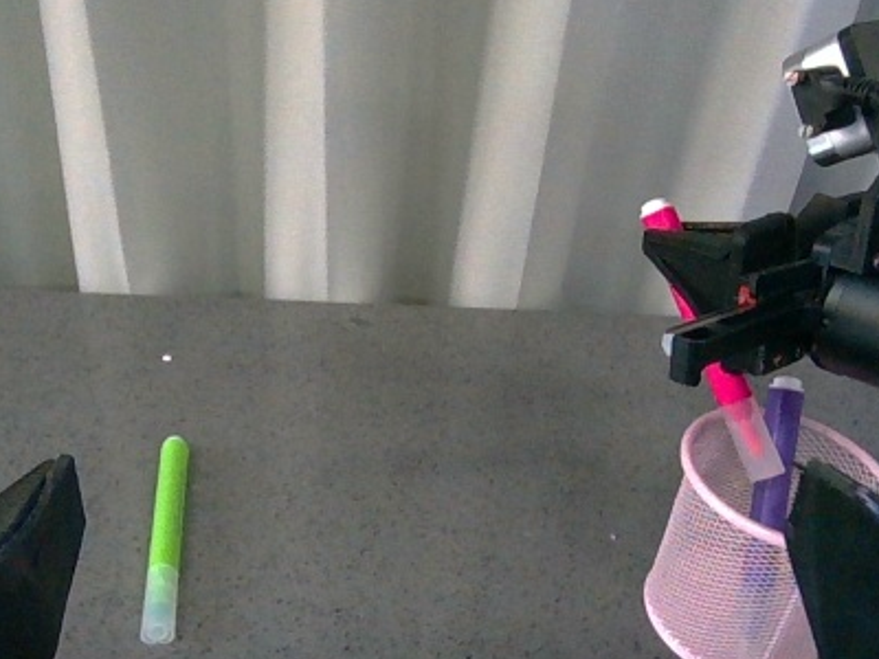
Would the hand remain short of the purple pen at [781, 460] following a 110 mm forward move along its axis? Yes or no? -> Yes.
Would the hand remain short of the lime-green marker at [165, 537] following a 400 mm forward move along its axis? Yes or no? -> No.
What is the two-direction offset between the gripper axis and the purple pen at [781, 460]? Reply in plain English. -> To center the purple pen at [781, 460] on the tool axis, the gripper moves 18.5 cm right and 18.2 cm down.
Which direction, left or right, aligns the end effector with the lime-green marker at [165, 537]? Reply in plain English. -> For alignment with the lime-green marker at [165, 537], the direction of travel is left.
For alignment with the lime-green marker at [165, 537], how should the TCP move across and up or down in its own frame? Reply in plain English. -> To line the gripper up with the lime-green marker at [165, 537] in its own frame, it should move 10.2 cm left and 25.6 cm down.
